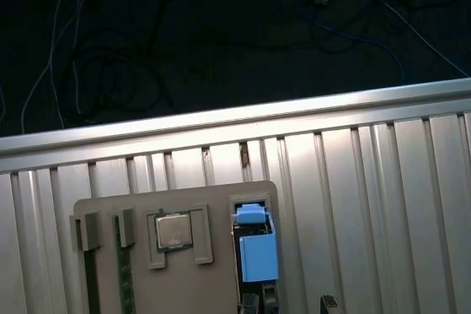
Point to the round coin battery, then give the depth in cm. The camera can't see the round coin battery from here.
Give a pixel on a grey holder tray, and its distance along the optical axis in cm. x=190, y=310, 33.8 centimetres
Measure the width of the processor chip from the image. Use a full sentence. The processor chip measures 3.3 centimetres across.
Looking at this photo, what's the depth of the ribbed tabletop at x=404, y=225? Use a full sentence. From the viewpoint of this photo, the ribbed tabletop at x=404, y=225 is 35.8 centimetres away.
